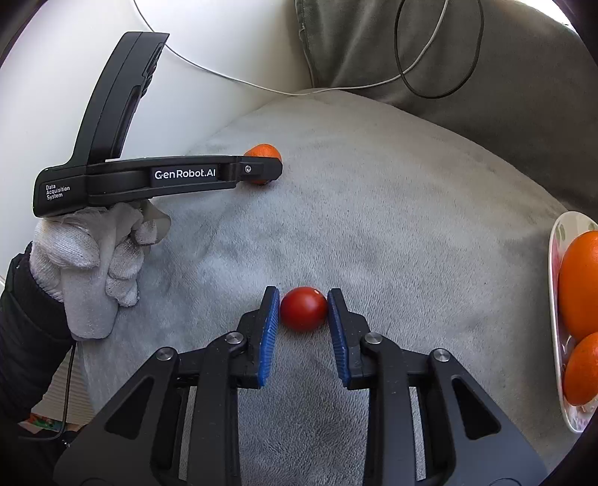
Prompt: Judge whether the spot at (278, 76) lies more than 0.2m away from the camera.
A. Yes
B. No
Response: A

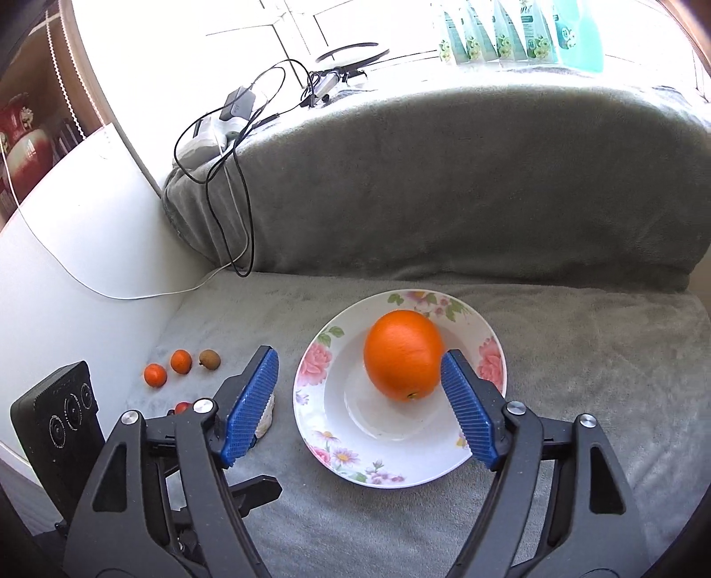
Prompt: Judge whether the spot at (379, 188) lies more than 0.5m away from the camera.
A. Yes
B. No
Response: B

